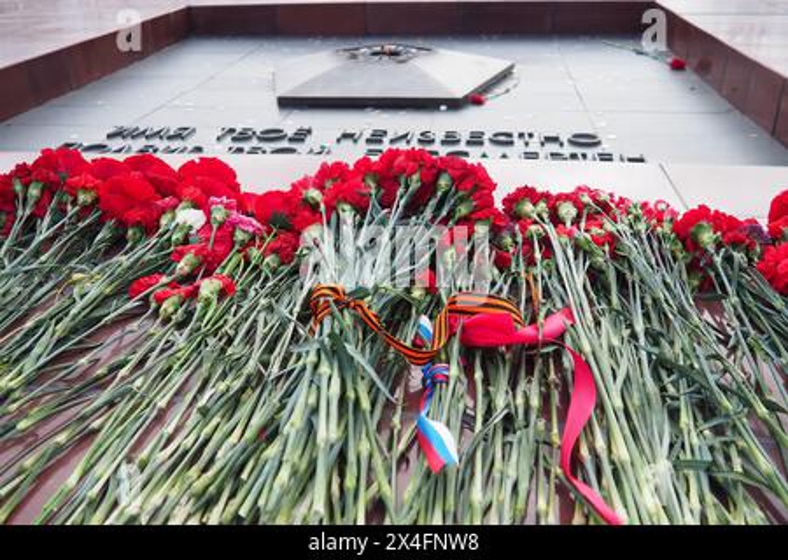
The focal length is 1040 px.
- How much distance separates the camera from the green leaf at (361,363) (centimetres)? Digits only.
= 95.4
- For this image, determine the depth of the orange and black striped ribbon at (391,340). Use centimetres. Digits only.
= 101.9
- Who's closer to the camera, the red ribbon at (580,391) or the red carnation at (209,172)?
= red ribbon
